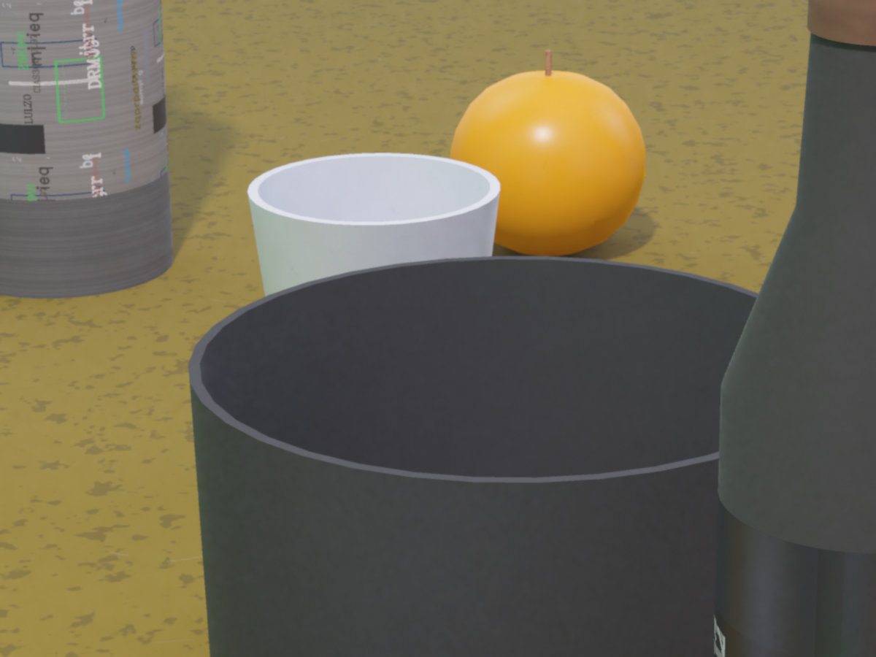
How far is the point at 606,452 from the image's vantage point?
77.9cm

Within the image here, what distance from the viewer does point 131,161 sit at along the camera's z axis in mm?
1030

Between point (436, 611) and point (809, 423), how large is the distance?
138 mm

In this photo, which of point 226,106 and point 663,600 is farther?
point 226,106

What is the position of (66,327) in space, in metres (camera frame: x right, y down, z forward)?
(-0.141, 0.000, 1.001)

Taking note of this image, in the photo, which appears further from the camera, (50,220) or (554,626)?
(50,220)

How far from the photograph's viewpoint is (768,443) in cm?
52.6

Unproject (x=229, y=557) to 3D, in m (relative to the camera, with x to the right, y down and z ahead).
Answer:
(-0.052, 0.057, 0.663)

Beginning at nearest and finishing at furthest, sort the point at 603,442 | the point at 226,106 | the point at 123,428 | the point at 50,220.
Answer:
the point at 603,442
the point at 123,428
the point at 50,220
the point at 226,106

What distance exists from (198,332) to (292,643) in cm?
35.7

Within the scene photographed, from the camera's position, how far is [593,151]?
1.038m

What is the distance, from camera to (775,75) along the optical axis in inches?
53.38

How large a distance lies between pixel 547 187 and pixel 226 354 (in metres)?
0.340

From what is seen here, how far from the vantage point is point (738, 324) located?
0.740 meters

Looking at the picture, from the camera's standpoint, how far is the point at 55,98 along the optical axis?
1.007 metres

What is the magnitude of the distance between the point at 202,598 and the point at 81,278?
0.285 meters

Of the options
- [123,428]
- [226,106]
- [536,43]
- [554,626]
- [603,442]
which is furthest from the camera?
[536,43]

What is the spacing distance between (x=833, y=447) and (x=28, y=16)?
1.804 feet

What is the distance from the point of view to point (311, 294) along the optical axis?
747mm

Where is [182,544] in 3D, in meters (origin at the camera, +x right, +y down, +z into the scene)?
(-0.078, 0.066, 0.811)

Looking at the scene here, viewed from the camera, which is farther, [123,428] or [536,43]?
[536,43]

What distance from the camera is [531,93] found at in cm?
104.7

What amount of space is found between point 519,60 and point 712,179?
0.241m
